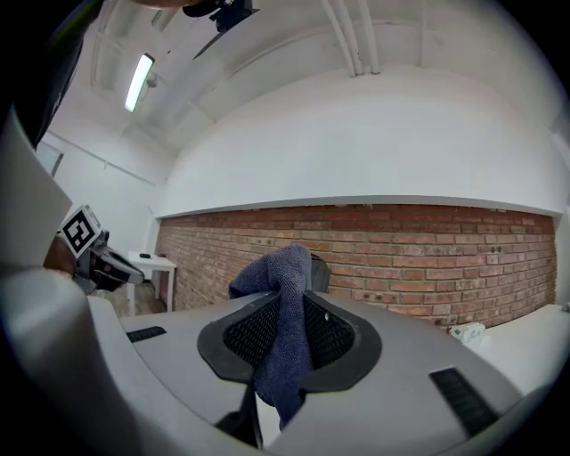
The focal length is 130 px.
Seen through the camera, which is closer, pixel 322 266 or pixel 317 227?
pixel 322 266

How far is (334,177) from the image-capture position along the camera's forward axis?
622mm

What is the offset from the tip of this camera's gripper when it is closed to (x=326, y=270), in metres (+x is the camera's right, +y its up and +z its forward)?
(0.166, -0.142, 0.472)

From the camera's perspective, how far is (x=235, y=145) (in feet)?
3.71

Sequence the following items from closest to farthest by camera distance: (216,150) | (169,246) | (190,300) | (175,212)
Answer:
(190,300) < (216,150) < (175,212) < (169,246)

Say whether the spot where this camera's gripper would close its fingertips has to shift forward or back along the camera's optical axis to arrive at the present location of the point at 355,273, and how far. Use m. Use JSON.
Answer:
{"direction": "forward", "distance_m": 0.498}

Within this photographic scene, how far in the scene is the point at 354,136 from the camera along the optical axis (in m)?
0.61

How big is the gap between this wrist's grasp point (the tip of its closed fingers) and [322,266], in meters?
0.52

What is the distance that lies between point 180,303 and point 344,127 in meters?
2.28

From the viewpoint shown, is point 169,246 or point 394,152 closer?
point 394,152

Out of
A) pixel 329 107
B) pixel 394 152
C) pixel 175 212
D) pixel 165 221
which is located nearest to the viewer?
pixel 394 152

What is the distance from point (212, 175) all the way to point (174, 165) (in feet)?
8.21

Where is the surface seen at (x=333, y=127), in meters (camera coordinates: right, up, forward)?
(0.256, 0.595, 0.684)

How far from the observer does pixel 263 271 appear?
0.11m

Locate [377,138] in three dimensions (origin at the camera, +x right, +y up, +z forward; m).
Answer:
(0.447, 0.458, 0.555)

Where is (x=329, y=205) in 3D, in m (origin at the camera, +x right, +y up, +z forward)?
(0.225, 0.124, 0.756)

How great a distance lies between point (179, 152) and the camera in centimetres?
253.0

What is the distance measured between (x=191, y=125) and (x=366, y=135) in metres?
2.94

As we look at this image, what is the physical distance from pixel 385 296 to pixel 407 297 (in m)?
0.11

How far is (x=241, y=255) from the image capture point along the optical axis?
950 millimetres

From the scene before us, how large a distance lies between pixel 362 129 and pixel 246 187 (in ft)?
2.64

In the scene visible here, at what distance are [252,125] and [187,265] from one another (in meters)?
1.66

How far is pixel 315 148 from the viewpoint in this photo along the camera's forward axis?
2.316 ft

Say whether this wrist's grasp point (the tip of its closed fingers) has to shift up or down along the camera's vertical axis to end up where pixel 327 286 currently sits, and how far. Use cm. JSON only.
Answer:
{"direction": "down", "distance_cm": 20.4}

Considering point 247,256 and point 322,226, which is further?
point 247,256

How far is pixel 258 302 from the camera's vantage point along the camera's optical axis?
0.273ft

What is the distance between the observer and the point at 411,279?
47.9 cm
